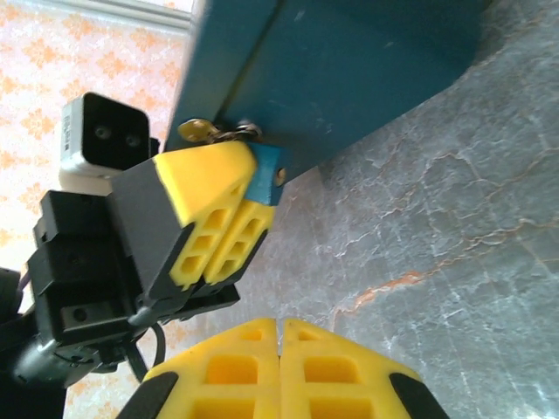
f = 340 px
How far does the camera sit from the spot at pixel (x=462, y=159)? 12.8 centimeters
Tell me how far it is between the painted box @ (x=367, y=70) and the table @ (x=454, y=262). 7.9 centimeters
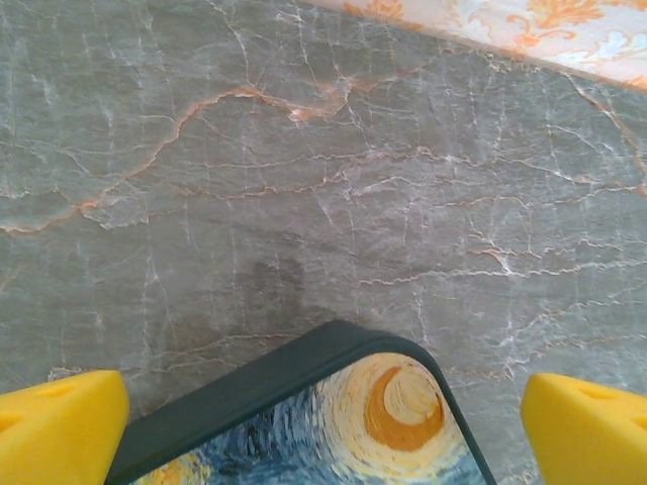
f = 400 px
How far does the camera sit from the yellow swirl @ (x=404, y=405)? 9.3 centimeters
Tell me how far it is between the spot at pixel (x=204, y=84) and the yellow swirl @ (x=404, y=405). 15.2 centimeters
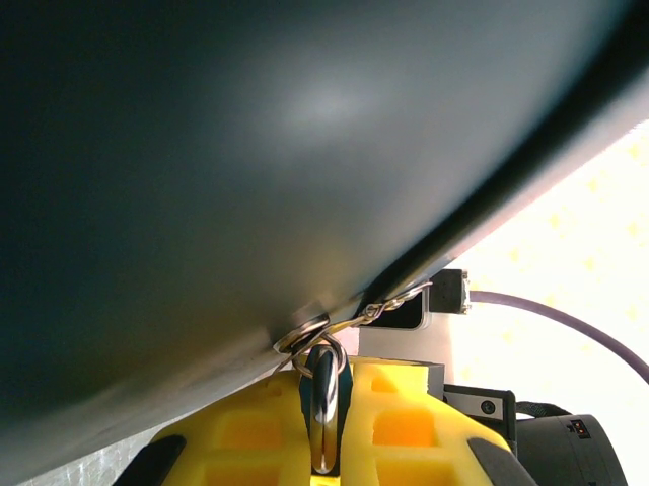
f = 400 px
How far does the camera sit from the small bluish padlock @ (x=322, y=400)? 7.0 centimeters
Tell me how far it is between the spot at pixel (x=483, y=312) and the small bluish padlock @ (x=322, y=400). 68.2 centimeters
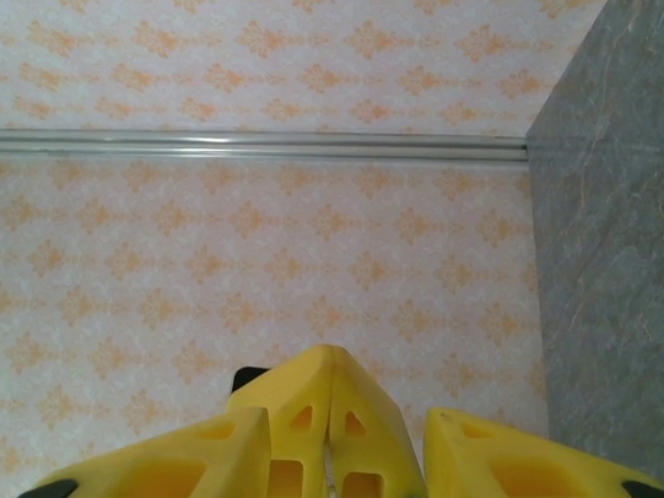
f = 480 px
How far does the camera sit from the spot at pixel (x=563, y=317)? 51.4 centimeters
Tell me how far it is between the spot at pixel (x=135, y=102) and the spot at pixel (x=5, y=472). 54.2 centimeters
